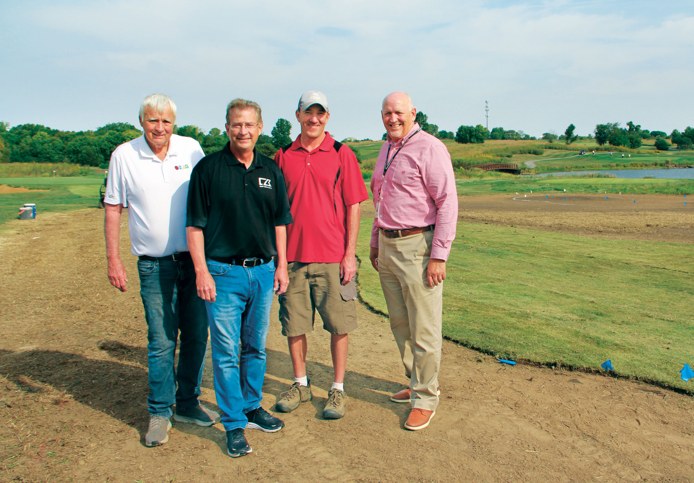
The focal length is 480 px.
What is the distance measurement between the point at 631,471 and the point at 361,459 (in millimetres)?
1647

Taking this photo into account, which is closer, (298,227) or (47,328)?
(298,227)

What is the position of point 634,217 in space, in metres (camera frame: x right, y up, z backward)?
(11.01, 0.92, -18.27)

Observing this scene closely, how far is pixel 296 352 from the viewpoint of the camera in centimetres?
389

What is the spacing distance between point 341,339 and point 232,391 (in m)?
1.00

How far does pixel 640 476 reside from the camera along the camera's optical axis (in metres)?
2.85

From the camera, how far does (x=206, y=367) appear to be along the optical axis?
467 cm

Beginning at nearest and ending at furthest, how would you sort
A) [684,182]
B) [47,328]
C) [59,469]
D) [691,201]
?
[59,469] < [47,328] < [691,201] < [684,182]

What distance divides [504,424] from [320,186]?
7.32 ft

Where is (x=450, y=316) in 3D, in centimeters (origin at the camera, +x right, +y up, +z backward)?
(136, -98, -623)

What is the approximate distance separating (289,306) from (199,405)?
102 centimetres

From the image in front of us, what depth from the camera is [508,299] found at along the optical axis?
275 inches

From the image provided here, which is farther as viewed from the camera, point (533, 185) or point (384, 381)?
point (533, 185)

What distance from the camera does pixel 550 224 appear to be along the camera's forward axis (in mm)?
16547

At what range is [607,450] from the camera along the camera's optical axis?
3135 millimetres

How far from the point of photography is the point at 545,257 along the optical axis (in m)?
10.2

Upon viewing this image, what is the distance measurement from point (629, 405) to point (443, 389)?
1448 millimetres

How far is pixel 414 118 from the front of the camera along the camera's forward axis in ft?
11.9

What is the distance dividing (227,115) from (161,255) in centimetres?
104

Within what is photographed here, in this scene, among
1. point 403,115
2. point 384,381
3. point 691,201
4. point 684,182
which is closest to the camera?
point 403,115

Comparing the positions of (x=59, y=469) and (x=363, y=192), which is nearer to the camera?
(x=59, y=469)

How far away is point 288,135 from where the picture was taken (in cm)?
6006

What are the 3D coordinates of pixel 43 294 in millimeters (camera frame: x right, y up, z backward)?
(-4653, -813, -7297)
